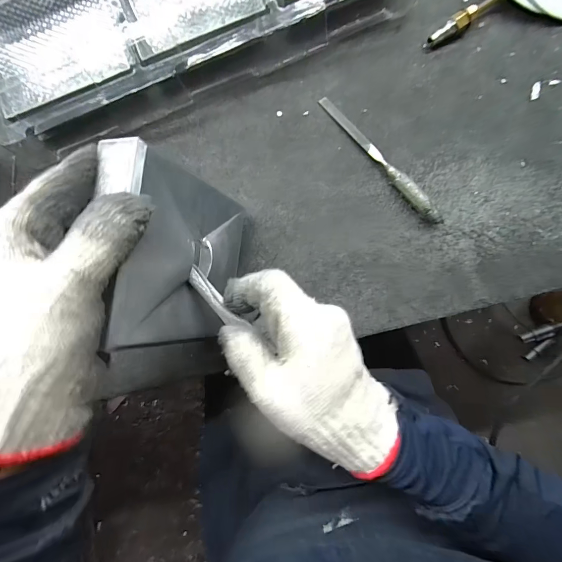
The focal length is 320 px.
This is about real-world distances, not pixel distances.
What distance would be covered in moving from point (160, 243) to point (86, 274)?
0.058 m

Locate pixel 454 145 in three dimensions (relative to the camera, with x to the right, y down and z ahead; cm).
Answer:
(17.9, -13.9, 32.6)

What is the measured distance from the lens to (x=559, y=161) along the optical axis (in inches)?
12.65

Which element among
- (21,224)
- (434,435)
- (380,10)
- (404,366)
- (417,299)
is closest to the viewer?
(21,224)

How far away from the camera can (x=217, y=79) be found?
35.0cm

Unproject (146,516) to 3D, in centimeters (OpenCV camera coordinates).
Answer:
(-43.4, 75.9, 102.1)

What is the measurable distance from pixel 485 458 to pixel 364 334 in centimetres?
12.8

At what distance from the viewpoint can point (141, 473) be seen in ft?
3.381

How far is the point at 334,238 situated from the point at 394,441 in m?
0.186

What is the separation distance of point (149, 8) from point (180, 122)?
0.111 m

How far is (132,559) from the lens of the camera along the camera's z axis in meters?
1.002

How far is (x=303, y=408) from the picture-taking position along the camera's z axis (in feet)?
0.657

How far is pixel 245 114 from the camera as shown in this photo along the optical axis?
1.124 ft

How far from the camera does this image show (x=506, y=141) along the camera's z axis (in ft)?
1.065

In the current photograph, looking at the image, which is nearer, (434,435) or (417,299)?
(434,435)

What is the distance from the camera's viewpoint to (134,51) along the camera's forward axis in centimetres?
31.5

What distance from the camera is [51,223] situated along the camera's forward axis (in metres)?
0.180

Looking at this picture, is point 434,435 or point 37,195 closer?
point 37,195

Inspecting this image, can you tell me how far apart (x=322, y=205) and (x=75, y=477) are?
292mm

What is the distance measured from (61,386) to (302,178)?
269 mm

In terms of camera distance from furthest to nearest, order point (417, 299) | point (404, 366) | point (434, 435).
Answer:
point (404, 366) > point (417, 299) > point (434, 435)

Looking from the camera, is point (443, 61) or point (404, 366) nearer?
point (443, 61)

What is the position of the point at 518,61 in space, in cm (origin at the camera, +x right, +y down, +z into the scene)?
(25.1, -23.2, 33.5)
